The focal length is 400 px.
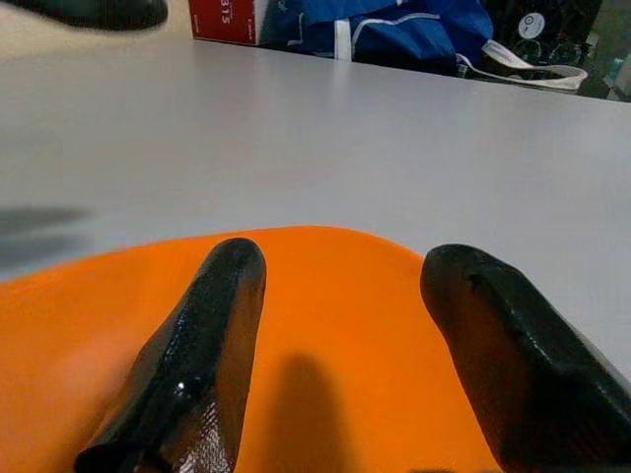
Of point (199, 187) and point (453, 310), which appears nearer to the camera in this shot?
point (453, 310)

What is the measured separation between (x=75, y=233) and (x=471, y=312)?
0.198 m

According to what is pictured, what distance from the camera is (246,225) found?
21.6 centimetres

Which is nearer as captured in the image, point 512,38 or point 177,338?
point 177,338

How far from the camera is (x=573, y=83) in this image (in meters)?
0.589

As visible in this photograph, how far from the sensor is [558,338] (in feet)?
0.204

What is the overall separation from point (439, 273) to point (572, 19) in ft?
3.184

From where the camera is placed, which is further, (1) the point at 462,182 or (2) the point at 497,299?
(1) the point at 462,182

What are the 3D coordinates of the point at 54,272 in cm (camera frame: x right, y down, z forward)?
(-10.3, 1.6, 15.6)

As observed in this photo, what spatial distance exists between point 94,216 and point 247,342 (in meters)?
0.174

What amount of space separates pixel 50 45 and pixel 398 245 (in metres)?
0.661

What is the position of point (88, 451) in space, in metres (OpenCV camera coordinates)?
(-0.030, 0.029, 0.052)

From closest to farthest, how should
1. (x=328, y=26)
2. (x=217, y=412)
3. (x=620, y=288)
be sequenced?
(x=217, y=412) → (x=620, y=288) → (x=328, y=26)

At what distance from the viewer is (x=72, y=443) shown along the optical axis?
0.114m

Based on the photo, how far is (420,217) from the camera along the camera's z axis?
9.22 inches

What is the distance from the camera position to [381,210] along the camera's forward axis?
0.238m

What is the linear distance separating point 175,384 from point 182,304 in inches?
0.67

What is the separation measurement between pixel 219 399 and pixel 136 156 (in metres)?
0.267

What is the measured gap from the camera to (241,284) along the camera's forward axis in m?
0.079

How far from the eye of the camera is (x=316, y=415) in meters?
0.119

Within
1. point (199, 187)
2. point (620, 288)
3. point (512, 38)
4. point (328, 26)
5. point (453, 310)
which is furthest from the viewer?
point (512, 38)

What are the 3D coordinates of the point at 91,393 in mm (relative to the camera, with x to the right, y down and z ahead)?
(-71, 51, 126)

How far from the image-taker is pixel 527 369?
0.061 metres
